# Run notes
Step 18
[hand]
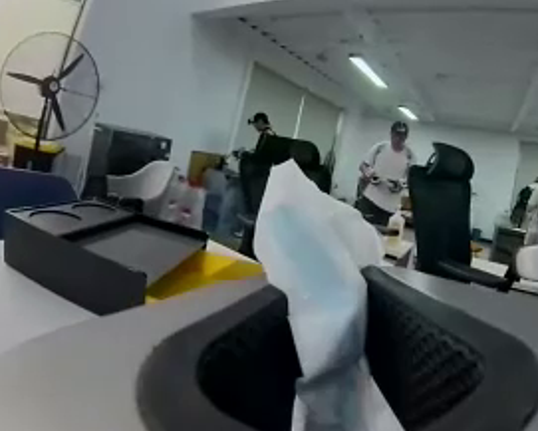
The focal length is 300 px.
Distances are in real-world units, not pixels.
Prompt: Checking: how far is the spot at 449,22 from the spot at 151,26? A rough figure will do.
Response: 3.3 m

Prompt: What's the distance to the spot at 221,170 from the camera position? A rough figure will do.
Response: 4.2 m

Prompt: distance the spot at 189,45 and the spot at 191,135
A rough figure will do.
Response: 1.2 m

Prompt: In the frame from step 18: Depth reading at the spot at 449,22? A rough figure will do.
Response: 2.1 m

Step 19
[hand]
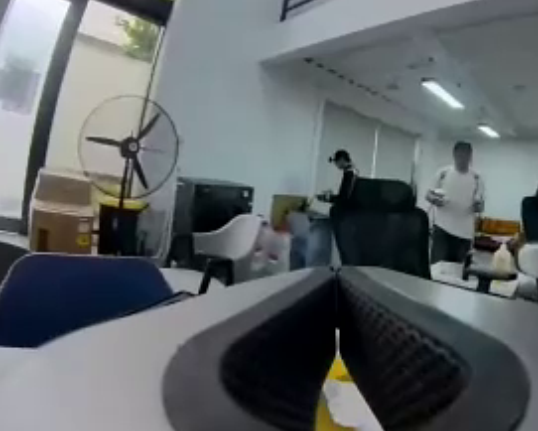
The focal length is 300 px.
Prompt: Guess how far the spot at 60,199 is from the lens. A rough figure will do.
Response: 2.4 m

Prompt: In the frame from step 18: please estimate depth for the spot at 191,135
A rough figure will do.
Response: 3.9 m

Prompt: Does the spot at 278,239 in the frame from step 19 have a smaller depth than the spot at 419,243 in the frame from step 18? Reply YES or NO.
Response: NO

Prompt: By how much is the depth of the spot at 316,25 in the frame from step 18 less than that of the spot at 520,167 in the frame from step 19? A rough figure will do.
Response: 1.4 m

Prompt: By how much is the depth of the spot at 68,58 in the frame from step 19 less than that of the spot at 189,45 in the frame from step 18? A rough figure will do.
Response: 0.8 m

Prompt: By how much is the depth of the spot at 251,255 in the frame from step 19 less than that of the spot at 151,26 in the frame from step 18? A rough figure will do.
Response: 1.4 m

